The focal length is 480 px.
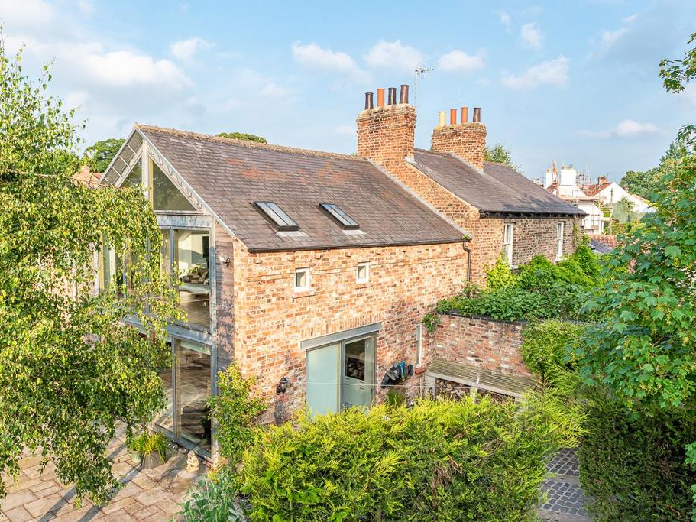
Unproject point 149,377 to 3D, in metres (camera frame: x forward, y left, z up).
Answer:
(6.53, 2.67, -1.56)

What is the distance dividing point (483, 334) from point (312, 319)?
544cm

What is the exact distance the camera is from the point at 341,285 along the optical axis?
463 inches

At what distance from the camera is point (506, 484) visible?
6172mm

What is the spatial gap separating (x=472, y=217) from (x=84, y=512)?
512 inches

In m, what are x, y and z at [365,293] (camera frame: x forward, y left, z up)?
(12.56, -0.46, -0.83)

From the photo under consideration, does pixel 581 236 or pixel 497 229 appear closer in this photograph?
pixel 497 229

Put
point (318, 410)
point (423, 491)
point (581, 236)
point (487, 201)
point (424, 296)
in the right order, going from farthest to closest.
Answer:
point (581, 236) → point (487, 201) → point (424, 296) → point (318, 410) → point (423, 491)

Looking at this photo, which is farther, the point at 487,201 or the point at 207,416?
the point at 487,201

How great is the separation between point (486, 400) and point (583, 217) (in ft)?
62.1

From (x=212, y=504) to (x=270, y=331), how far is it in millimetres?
3857

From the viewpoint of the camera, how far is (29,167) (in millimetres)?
5485

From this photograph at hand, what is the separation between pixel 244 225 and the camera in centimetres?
1024

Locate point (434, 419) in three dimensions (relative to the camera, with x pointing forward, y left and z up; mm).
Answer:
(6512, -1175, -2157)

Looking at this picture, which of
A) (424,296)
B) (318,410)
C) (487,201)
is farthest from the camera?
(487,201)

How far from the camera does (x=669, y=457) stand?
6.43 metres

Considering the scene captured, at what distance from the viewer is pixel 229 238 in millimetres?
10072

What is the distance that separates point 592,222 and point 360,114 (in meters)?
33.4

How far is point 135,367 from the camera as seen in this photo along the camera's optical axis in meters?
6.47

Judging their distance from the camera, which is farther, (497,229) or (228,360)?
(497,229)

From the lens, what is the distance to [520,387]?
1259cm

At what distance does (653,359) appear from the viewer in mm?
5221

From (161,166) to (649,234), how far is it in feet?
33.2
